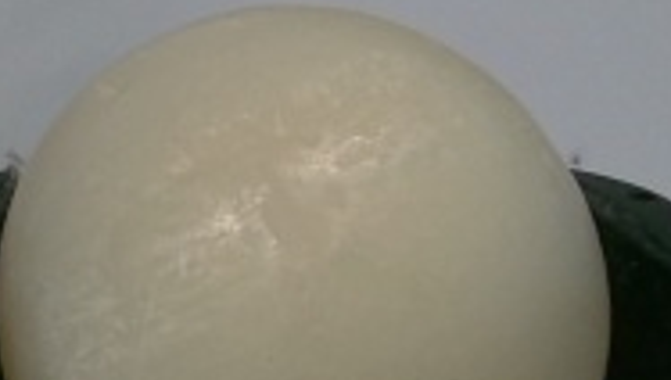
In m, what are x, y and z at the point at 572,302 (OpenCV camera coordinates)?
(0.023, 0.011, 0.084)

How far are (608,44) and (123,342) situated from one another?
202mm

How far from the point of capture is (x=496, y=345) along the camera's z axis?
7.7cm

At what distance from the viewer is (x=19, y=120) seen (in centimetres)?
19.7

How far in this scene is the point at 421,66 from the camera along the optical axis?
0.085 m

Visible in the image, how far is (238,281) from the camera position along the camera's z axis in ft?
0.240

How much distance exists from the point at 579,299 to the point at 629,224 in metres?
0.012

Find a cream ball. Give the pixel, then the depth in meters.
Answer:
(303,299), 0.073 meters

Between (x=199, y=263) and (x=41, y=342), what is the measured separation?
0.058ft

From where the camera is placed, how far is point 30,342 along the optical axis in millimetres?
74

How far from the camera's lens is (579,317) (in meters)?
0.084

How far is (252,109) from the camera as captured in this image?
0.080 m

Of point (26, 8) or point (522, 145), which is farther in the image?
point (26, 8)

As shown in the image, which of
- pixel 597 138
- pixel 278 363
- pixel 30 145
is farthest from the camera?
pixel 597 138

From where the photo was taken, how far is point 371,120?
0.263 feet

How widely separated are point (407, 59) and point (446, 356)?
3.1 cm

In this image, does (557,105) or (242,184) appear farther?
(557,105)

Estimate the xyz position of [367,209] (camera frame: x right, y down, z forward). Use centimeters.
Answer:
(0.3, 0.2, 7.6)
